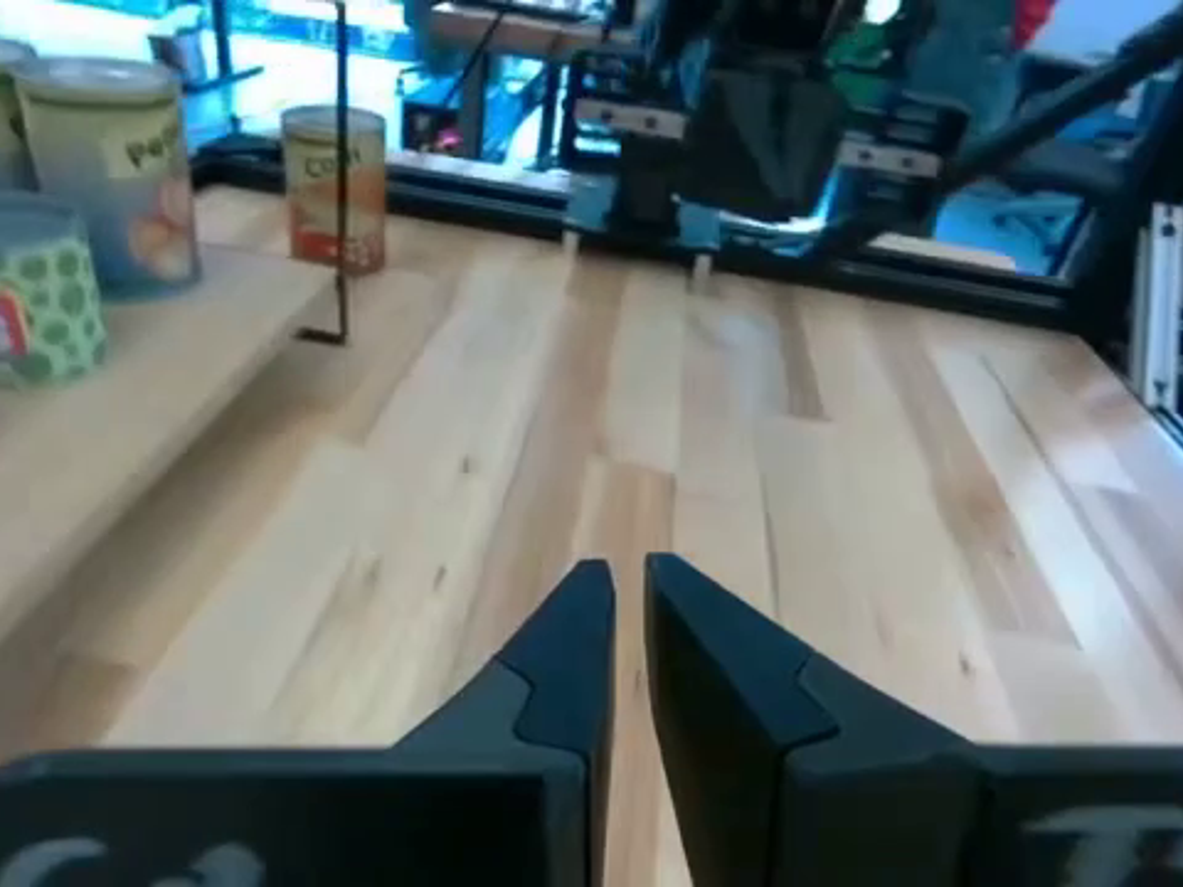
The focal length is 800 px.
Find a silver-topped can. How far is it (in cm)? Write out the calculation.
Pixel: (102, 102)
Endpoints: (95, 60), (124, 294)
Apparent size = sqrt((124 - 95)^2 + (294 - 60)^2) = 236 px
Actual size ≈ 10.5 cm
Depth = focal length * actual size / apparent size = 800 * 10.5 / 236 = 35.6 cm
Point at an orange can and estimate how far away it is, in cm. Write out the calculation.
Pixel: (309, 134)
Endpoints: (287, 190), (383, 190)
Apparent size = 383 - 287 = 96 px
Actual size ≈ 6.1 cm
Depth = focal length * actual size / apparent size = 800 * 6.1 / 96 = 50.8 cm
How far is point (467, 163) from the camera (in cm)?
76.7
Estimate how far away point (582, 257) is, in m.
0.634
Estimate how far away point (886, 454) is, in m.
0.450
